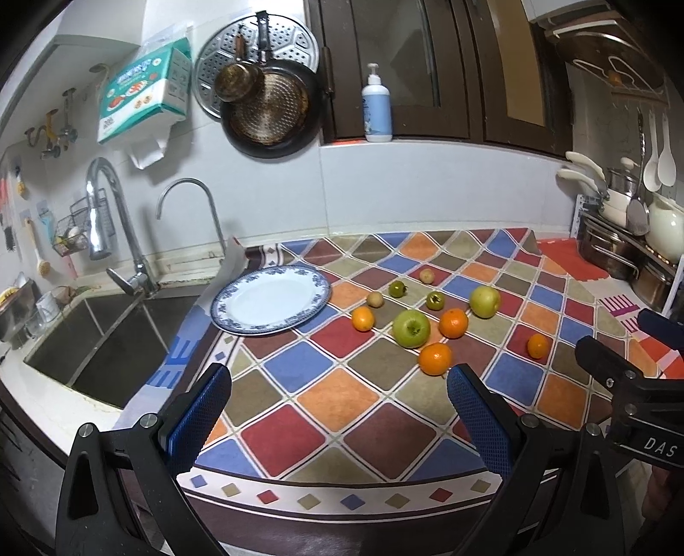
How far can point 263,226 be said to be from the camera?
0.590 meters

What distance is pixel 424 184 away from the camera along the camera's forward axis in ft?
1.737

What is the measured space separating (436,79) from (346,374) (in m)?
0.666

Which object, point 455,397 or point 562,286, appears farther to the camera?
point 562,286

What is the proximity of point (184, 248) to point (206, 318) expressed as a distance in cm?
31.1

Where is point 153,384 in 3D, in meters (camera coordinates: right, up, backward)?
(-0.282, -0.142, -0.308)

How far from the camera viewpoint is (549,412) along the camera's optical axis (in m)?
0.200

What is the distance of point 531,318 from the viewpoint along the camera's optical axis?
1.109 feet

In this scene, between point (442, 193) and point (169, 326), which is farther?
point (442, 193)

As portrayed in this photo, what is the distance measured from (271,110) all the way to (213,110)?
156 mm

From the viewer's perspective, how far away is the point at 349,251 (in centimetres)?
58.0

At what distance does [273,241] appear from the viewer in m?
0.593

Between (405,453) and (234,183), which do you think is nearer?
(405,453)

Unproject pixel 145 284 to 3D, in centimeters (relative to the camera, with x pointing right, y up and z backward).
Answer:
(-50.7, 1.7, -55.4)

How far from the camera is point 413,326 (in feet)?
1.016

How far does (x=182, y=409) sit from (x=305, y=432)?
0.198 meters

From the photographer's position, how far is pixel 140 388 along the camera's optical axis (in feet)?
0.968

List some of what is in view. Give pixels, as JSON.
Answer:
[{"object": "sink", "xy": [107, 342]}]
